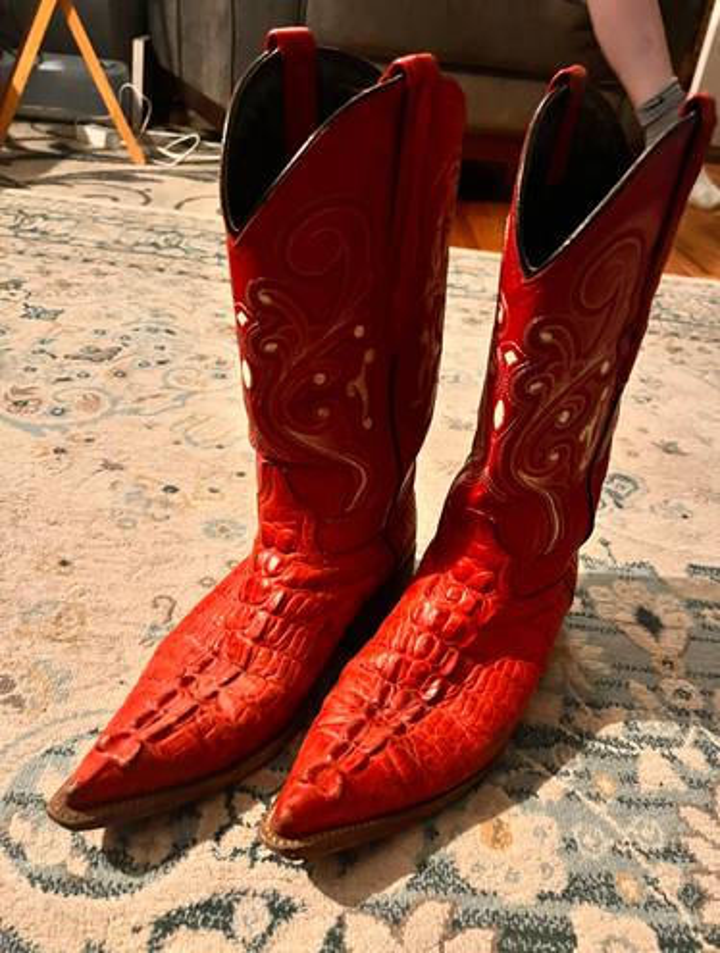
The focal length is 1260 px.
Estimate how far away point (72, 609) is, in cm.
85.8
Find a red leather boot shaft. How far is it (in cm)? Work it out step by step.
Location: (351, 303)
Edge pixels: (320, 545), (397, 64)
Size in pixels = sqrt((397 - 320)^2 + (545 - 64)^2) = 487 px
Real size ≈ 28.0 cm
Distance from the camera = focal length * real size / size in pixels = 1260 * 28.0 / 487 = 72.4 cm
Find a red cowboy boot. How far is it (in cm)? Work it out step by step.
Location: (308, 411)
Edge pixels: (205, 792), (395, 64)
Size in pixels = sqrt((395 - 205)^2 + (792 - 64)^2) = 752 px
Real size ≈ 43.5 cm
Distance from the camera = focal length * real size / size in pixels = 1260 * 43.5 / 752 = 72.9 cm
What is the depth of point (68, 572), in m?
0.89
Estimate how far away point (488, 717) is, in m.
0.76
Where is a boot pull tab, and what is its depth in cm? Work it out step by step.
Location: (297, 81)
Edge pixels: (293, 27), (293, 154)
Size in pixels = 154 - 27 = 127 px
Real size ≈ 7.2 cm
Distance from the camera = focal length * real size / size in pixels = 1260 * 7.2 / 127 = 71.4 cm
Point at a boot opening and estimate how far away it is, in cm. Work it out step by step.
Location: (268, 124)
Edge pixels: (222, 203), (339, 51)
Size in pixels = sqrt((339 - 222)^2 + (203 - 51)^2) = 192 px
Real size ≈ 10.9 cm
Distance from the camera = focal length * real size / size in pixels = 1260 * 10.9 / 192 = 71.5 cm
